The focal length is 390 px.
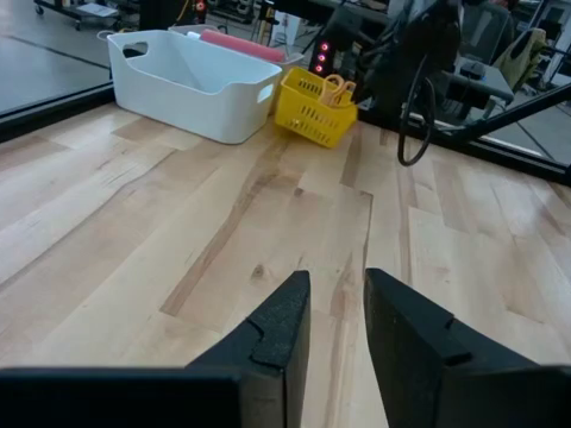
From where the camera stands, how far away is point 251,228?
354mm

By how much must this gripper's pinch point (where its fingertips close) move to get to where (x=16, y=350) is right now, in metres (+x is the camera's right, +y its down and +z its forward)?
(-0.162, 0.054, 0.105)

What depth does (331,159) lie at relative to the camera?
52.4 centimetres

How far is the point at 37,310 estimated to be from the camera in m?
0.237

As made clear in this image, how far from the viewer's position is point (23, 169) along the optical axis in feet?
1.153

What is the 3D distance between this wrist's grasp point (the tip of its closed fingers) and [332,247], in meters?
0.249

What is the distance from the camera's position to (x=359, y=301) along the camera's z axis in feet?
0.995

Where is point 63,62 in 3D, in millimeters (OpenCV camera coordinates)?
(-1670, -1143, 2966)

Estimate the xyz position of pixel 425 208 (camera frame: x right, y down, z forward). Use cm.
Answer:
(17.1, -0.6, 46.3)

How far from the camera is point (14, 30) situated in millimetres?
3333

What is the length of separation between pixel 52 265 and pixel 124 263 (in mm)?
45

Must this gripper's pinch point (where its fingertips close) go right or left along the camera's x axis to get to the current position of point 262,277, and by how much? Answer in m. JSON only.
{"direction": "left", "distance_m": 0.033}

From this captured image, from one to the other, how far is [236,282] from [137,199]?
13.0 centimetres

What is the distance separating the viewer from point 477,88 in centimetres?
100.5

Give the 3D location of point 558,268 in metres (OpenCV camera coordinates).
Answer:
(0.307, 0.061, 0.415)

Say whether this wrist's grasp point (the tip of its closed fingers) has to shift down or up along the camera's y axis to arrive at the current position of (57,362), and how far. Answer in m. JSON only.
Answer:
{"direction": "down", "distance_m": 0.061}

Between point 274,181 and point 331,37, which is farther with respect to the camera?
point 331,37

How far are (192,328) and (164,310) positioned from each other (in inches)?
0.91

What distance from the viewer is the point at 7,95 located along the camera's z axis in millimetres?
2323

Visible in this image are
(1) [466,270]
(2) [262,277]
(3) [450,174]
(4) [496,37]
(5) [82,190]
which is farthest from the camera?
(4) [496,37]

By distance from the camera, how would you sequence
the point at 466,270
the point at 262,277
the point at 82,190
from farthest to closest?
the point at 466,270
the point at 82,190
the point at 262,277

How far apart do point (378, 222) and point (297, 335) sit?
1.165 feet

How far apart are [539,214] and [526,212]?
0.069 feet

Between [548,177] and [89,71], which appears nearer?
[548,177]

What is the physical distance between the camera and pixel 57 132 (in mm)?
419

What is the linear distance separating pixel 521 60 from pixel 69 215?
11.110ft

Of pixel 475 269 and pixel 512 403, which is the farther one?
pixel 475 269
